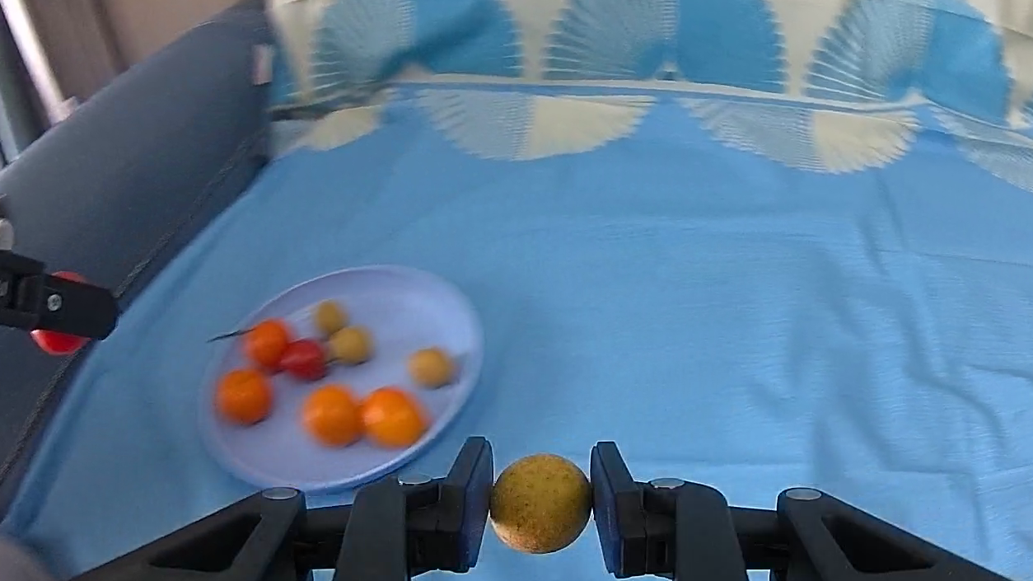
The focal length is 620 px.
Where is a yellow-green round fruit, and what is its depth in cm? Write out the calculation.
Pixel: (542, 496)
Endpoints: (540, 454), (540, 553)
Size in pixels = 553 - 454 = 99 px
Physical size ≈ 2.1 cm
Distance = focal length · physical size / size in pixels = 620 · 2.1 / 99 = 13.2 cm
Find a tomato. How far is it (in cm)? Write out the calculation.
Pixel: (395, 418)
Endpoints: (371, 439), (413, 398)
Size in pixels = √((413 - 371)² + (439 - 398)²) = 59 px
Physical size ≈ 3.5 cm
Distance = focal length · physical size / size in pixels = 620 · 3.5 / 59 = 36.8 cm
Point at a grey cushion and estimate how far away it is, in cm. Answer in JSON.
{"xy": [153, 157], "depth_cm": 50.1}
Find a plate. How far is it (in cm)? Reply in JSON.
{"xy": [409, 310], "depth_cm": 44.3}
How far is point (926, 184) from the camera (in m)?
0.502
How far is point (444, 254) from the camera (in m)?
0.501
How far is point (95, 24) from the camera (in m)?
0.806
